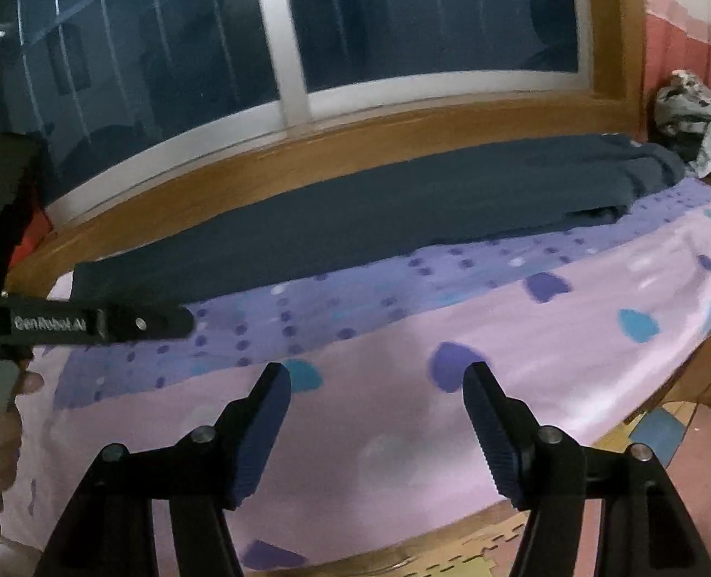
[request] Is the spot at pixel <527, 131> in excess of 30 centimetres from the lens? Return a boolean.
[reply] true
[request] Depth check: which is nearer the camera, the bed at <558, 351> or the spot at pixel <395, 115>?
[reply] It's the bed at <558, 351>.
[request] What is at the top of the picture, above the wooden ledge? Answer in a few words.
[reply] A window with a light frame
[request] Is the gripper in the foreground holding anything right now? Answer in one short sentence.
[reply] No, its jaws are open and there is nothing between them.
[request] Depth estimate for the dark garment at <367, 220>, please.
[reply] Roughly 36.9 centimetres from the viewpoint.
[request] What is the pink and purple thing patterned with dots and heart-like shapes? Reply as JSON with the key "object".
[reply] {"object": "patterned cloth or sheet"}
